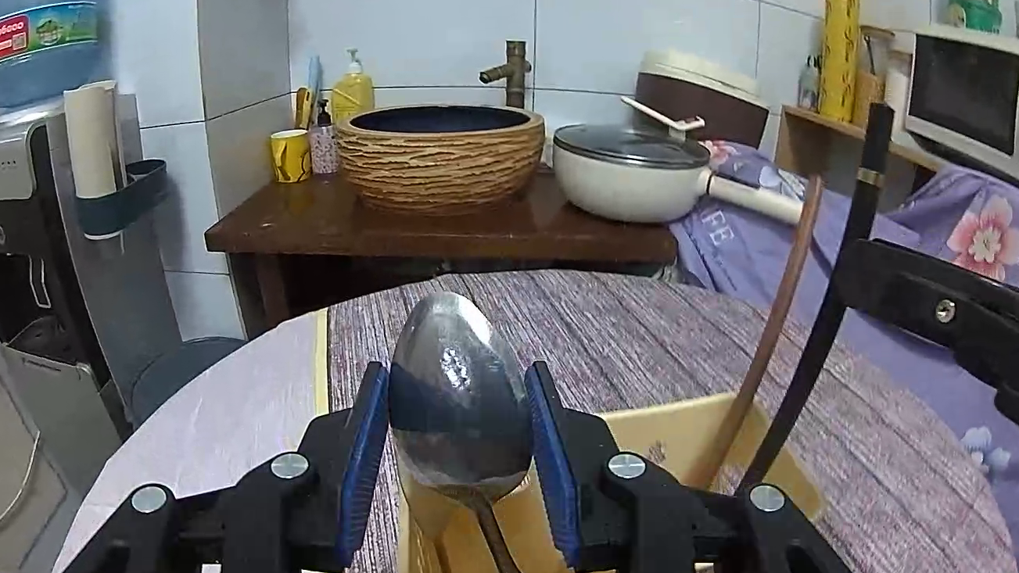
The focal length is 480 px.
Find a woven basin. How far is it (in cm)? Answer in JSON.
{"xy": [439, 160], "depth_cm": 71.3}
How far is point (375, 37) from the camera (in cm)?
102.9
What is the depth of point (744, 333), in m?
0.459
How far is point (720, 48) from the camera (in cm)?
98.5
